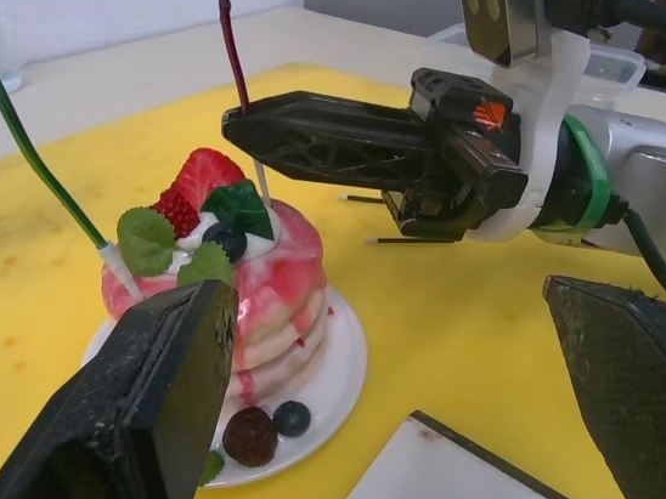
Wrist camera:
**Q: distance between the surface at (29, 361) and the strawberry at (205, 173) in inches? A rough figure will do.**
5

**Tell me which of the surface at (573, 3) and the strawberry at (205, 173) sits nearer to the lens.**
surface at (573, 3)

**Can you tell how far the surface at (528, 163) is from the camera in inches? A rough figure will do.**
7

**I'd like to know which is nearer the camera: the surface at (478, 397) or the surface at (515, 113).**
surface at (515, 113)

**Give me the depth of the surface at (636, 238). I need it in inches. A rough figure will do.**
7

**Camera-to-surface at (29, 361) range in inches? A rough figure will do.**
9

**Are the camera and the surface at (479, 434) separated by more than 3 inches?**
yep

